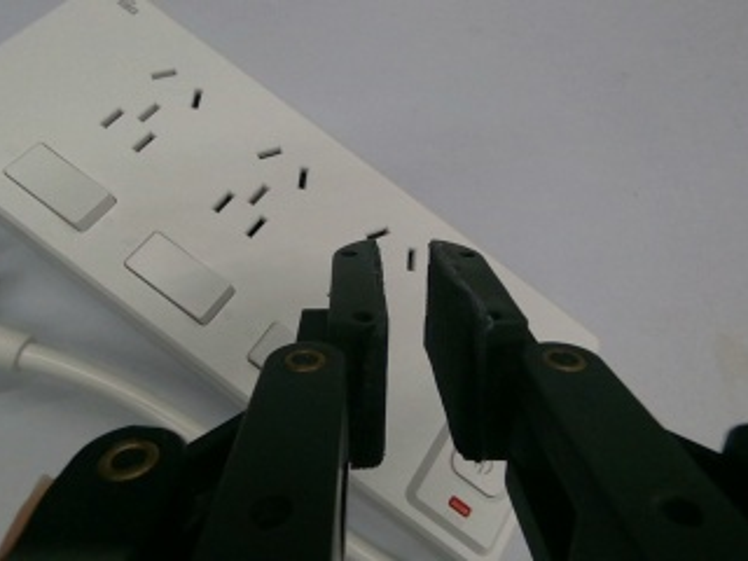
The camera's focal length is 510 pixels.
Query: Next: overall length of the switch.
A: 3.0cm
B: 1.7cm
C: 5.2cm
D: 9.0cm
Result: A
Query: How far away does the switch sit from the point where this was shot?
A: 14.5cm
B: 7.3cm
Result: A
Query: gripper aperture needed for the switch?
Result: 1.3cm.
Query: distance from the white power strip at (x=190, y=211) to the switch at (x=178, y=276)?
Result: 2.2cm.
